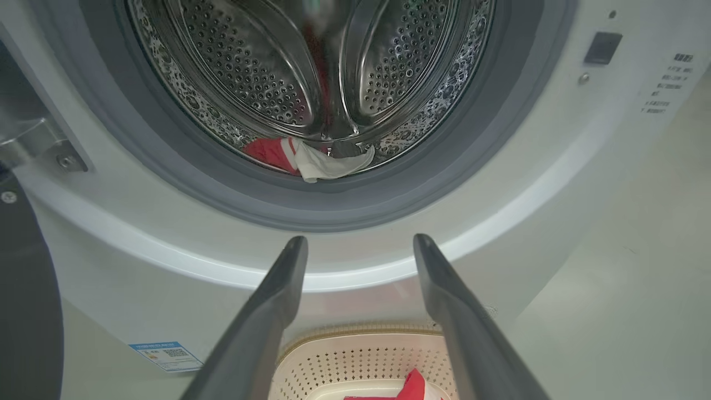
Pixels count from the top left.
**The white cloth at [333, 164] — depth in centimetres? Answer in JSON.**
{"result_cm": 28.6}

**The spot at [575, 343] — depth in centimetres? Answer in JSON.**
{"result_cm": 44.8}

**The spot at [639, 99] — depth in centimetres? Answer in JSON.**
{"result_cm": 18.4}

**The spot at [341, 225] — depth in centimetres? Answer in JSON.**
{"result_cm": 25.9}

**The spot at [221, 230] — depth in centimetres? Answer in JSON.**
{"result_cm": 24.7}

